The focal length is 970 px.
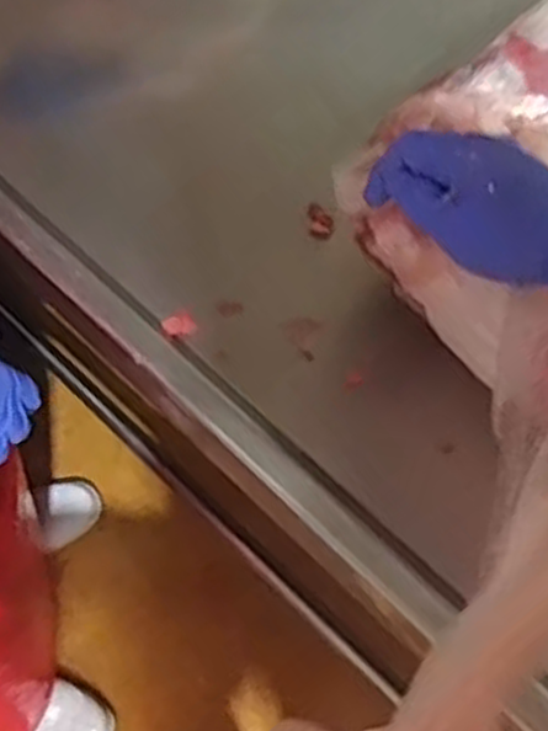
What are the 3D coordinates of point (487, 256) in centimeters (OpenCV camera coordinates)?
(11.7, -6.0, 52.7)

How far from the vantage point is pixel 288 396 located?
0.751 meters

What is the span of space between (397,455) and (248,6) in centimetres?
48.5

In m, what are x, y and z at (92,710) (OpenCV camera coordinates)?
(-0.251, 0.476, 1.368)

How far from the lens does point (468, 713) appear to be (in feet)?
1.600

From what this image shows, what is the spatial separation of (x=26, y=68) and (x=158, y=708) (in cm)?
97.0

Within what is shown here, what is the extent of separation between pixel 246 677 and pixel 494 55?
1.008 m

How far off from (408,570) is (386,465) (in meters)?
0.086

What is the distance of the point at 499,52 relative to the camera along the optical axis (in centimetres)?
67.3

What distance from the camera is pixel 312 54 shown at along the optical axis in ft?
3.060

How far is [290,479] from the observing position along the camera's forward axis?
70.1 centimetres

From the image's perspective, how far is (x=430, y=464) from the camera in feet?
2.384

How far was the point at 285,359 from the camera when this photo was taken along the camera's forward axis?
0.767 meters

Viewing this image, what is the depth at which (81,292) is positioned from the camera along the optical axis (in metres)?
0.770

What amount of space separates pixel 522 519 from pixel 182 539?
1.107 metres

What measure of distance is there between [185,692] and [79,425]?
1.442ft

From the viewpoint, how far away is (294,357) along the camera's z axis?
0.767 meters

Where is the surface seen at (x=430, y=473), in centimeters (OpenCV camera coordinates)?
(11.6, 7.9, 72.4)
